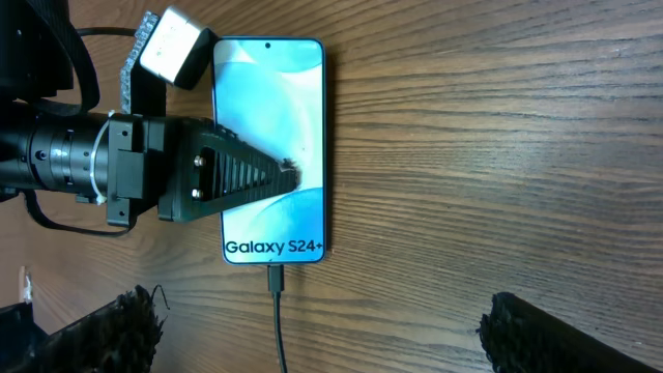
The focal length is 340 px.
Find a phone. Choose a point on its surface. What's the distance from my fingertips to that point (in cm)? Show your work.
Where the fingertips would meet: at (327, 308), depth ≈ 9.5 cm
Phone: at (267, 74), depth ≈ 23.0 cm
Forward = object depth − fingertip depth = 23.0 − 9.5 = 13.5 cm
Right of the fingertips ≈ -4.1 cm
Down from the fingertips ≈ -11.1 cm
Total distance = √(forward² + right² + down²) = √(13.5² + (-4.1)² + (-11.1)²) = 18.0 cm
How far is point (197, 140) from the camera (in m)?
0.206
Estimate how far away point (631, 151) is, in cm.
15.7
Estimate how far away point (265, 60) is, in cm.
22.8
